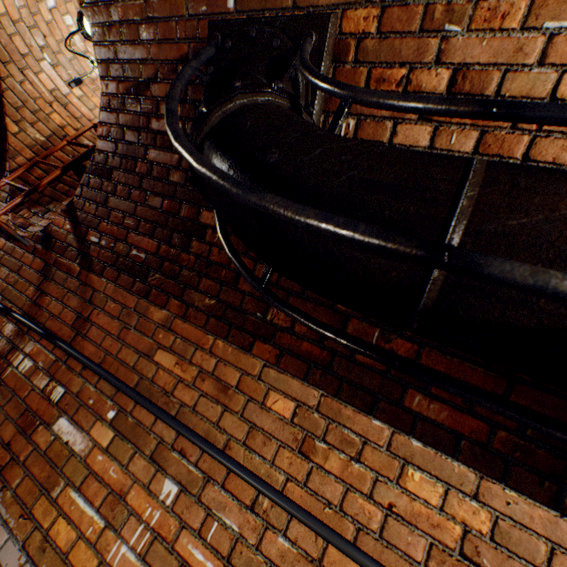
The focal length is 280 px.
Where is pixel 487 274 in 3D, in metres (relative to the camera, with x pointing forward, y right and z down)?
(0.43, 0.31, -0.01)

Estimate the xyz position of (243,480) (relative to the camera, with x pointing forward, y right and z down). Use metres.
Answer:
(1.23, -0.18, 0.86)

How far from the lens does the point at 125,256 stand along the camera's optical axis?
1901 millimetres

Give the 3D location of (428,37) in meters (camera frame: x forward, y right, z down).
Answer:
(1.03, 0.53, -0.90)

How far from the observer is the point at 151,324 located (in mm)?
1686

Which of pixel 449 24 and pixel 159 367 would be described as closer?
pixel 449 24

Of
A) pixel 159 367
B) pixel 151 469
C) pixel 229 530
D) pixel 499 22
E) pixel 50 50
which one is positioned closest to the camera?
pixel 499 22

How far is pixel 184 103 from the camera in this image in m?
1.64

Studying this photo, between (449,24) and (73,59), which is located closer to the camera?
(449,24)

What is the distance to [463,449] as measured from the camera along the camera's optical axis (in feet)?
3.48

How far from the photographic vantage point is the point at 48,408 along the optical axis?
1609mm

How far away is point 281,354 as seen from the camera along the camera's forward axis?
4.54ft

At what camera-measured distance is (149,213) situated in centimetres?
186

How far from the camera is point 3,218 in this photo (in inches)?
100

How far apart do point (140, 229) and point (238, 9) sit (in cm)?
131

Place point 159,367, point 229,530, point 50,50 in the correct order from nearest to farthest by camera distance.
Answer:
1. point 229,530
2. point 159,367
3. point 50,50

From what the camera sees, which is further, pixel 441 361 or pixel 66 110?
pixel 66 110

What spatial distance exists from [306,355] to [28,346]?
186 centimetres

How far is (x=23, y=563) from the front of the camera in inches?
48.8

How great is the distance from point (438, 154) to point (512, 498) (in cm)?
117

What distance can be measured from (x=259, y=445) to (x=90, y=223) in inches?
75.9

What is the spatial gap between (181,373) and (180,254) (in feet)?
2.28

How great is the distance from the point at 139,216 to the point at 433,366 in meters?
1.91
